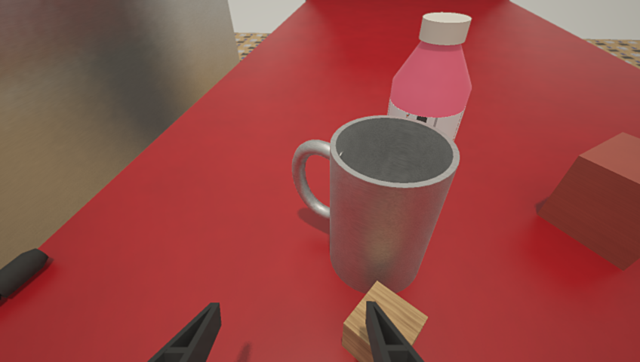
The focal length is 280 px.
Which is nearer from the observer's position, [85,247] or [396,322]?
[396,322]

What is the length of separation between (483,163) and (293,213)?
20.8 cm

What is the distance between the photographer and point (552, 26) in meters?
0.713

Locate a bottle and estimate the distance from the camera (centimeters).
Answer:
(435,75), 19.2 centimeters

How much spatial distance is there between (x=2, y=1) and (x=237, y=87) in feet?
1.313

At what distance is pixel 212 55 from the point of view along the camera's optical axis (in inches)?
42.66

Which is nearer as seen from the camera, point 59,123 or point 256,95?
point 256,95

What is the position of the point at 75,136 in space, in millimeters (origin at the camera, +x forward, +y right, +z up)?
(593, -512, 94)

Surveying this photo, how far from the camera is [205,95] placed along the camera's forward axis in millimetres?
445

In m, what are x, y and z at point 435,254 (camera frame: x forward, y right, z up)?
(0.217, 0.089, -0.056)

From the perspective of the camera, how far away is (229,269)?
0.211m

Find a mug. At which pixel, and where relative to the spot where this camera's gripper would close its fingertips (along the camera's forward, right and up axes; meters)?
(378, 210), offset (0.021, 0.040, 0.041)

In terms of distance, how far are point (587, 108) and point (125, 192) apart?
57.6 centimetres

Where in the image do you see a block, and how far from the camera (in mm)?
(395, 312), 153 mm

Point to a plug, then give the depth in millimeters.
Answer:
[20,271], 199 millimeters

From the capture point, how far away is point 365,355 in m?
0.152

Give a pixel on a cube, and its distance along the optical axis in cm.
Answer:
(601, 200), 20.0 cm

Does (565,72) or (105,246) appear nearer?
(105,246)

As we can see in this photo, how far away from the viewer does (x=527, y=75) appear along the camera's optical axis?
1.560 ft

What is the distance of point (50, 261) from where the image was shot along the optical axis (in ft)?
0.721

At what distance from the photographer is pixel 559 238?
225 mm

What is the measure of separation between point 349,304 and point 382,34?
0.679 meters
